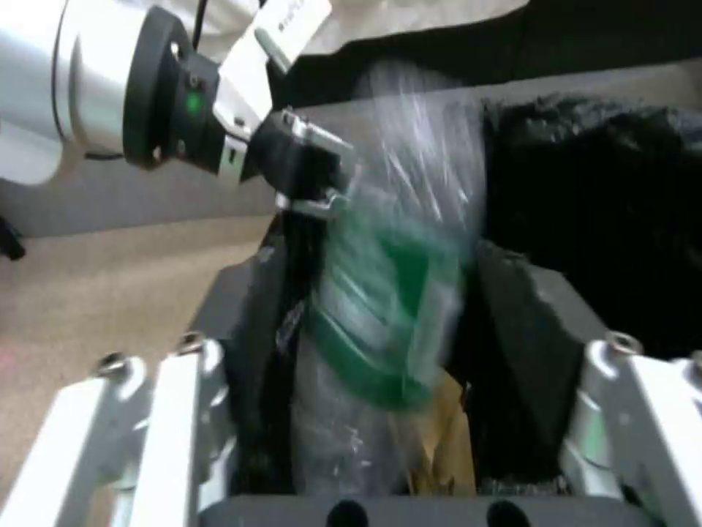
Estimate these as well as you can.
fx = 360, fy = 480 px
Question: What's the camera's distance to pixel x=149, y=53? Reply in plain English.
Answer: Around 0.182 meters.

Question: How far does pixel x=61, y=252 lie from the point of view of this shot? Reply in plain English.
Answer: Roughly 0.704 meters from the viewpoint.

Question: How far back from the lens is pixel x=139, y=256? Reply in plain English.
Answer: Roughly 0.695 meters.

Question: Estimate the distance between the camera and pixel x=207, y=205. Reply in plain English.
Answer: Its depth is about 0.722 meters.

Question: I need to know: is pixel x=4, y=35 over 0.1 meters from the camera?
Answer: Yep.

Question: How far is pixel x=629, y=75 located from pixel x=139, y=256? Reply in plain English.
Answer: About 0.997 meters apart.

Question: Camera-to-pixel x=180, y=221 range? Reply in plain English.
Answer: It's about 0.734 meters away.

